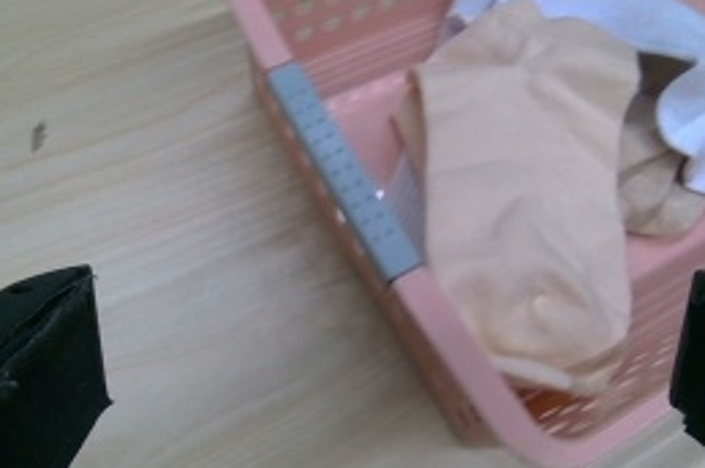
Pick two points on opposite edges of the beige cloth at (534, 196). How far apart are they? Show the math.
Real span ≈ 8.0 cm
Opposite edges: (425, 192), (616, 199)
Span in the image = √((616 - 425)² + (199 - 192)²) = 191 px
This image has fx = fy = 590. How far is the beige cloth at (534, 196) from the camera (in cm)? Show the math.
Depth = focal length · real span / span in the image = 590 · 8.0 / 191 = 24.7 cm
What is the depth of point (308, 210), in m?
0.27
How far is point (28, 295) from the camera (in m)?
0.08
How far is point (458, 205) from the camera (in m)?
0.23
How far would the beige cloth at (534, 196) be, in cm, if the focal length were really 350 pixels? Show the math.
Depth = focal length · real span / span in the image = 350 · 8.0 / 191 = 14.7 cm
